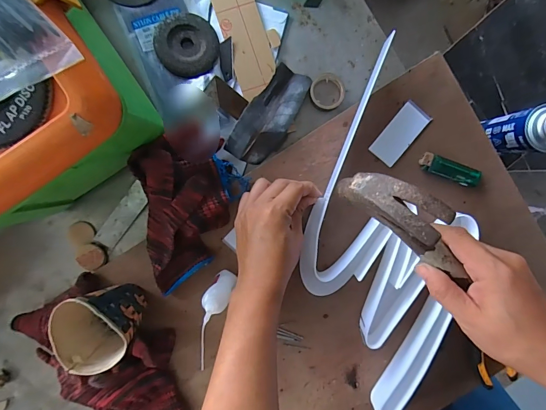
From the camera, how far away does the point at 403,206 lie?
251mm

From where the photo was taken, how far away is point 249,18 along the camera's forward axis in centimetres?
43.7

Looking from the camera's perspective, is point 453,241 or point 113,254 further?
point 113,254

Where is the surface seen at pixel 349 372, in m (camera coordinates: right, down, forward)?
(0.106, 0.229, 0.462)

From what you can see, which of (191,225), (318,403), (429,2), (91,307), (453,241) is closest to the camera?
(453,241)

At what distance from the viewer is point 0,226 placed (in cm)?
47.8

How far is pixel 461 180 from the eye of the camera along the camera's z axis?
423 millimetres

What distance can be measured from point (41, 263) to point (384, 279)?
17.68 inches

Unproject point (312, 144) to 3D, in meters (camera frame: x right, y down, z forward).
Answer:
(0.052, -0.077, 0.436)

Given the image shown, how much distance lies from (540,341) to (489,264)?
0.07m

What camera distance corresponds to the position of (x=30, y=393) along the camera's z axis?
1.629ft

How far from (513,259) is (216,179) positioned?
319mm

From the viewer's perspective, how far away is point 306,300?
45.4cm

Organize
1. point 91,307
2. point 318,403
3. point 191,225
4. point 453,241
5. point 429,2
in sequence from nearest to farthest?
point 453,241, point 91,307, point 191,225, point 318,403, point 429,2

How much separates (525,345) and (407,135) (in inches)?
10.52

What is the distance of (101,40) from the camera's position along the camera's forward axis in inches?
16.93

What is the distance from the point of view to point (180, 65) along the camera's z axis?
43.4cm

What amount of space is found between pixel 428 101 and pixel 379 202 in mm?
238

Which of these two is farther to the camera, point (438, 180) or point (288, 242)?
point (438, 180)

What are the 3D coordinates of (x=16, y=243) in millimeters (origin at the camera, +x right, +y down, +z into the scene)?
(-334, 50, 482)

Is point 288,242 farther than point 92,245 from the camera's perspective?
No

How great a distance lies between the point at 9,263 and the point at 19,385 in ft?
0.54

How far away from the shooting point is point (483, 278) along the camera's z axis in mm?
271
